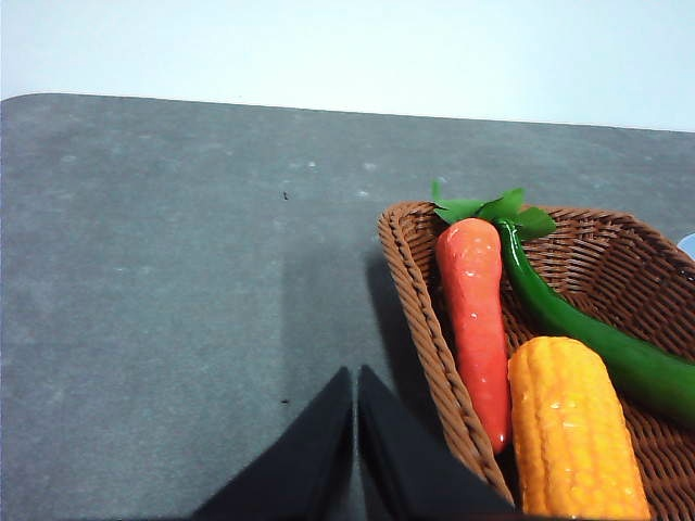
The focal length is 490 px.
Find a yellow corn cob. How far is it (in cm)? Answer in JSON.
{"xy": [572, 445], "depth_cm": 19.1}
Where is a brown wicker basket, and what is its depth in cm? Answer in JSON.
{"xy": [611, 265], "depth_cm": 35.6}
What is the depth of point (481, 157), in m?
0.628
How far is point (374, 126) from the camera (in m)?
0.687
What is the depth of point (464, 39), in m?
0.696
